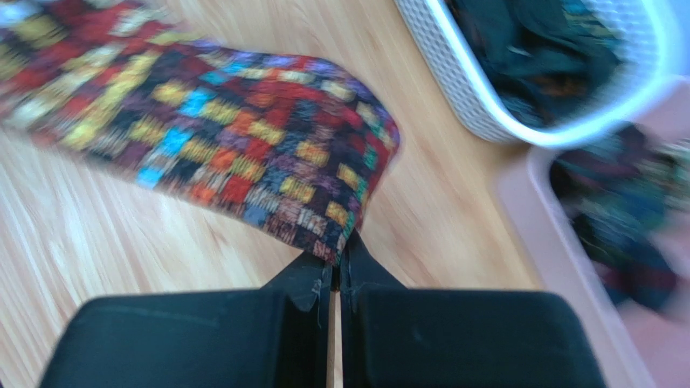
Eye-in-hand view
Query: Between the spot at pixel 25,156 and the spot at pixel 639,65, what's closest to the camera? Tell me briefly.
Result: I'd say the spot at pixel 25,156.
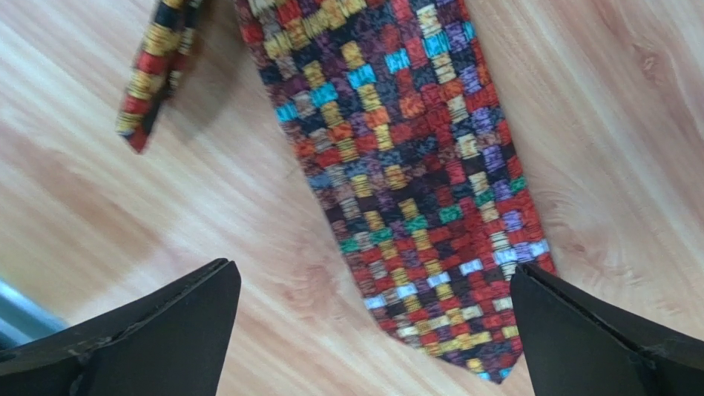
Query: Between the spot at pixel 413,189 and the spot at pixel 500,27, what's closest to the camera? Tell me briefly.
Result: I'd say the spot at pixel 500,27.
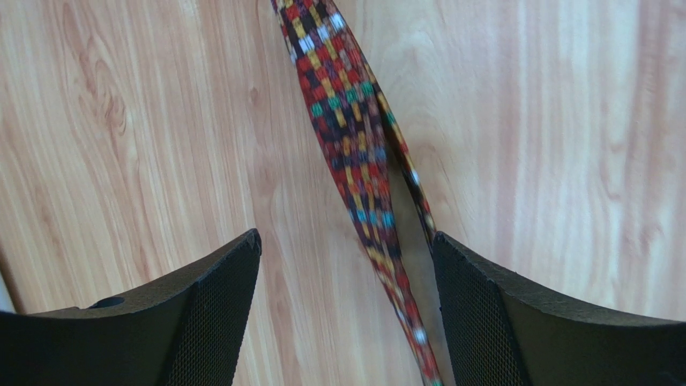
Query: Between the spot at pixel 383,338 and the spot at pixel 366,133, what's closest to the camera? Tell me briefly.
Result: I'd say the spot at pixel 366,133.
